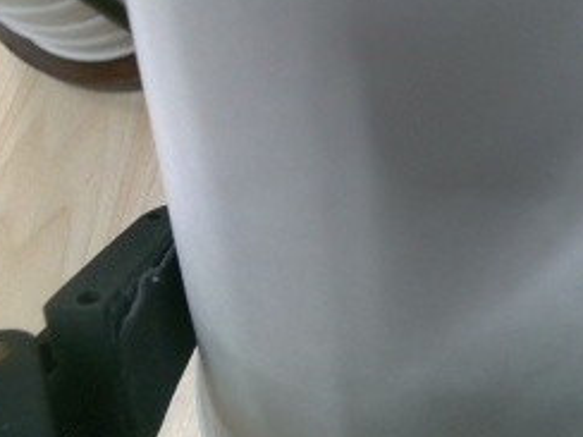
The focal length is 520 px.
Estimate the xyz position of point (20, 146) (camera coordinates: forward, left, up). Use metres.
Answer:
(0.208, 0.101, 0.027)

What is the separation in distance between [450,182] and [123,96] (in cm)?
18.0

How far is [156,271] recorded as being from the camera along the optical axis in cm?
7.2

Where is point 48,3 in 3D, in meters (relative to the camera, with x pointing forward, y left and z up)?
(0.149, 0.066, 0.060)

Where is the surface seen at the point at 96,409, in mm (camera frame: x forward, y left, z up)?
(67, 23, -23)

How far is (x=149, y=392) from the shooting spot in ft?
0.231

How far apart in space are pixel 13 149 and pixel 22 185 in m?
0.014

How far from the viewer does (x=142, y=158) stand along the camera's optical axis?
201 millimetres

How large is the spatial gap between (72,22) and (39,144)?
0.202 feet

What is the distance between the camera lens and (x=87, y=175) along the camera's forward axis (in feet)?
0.669

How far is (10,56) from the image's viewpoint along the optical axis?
0.690ft

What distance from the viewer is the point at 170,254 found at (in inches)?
3.01

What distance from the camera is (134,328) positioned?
0.066 metres

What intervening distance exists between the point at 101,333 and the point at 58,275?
15.5cm

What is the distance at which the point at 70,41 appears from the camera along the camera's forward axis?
176mm

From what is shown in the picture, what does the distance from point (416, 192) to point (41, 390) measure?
43mm

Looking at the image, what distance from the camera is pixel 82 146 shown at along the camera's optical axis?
0.672 feet

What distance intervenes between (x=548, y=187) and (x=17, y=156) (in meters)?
0.206
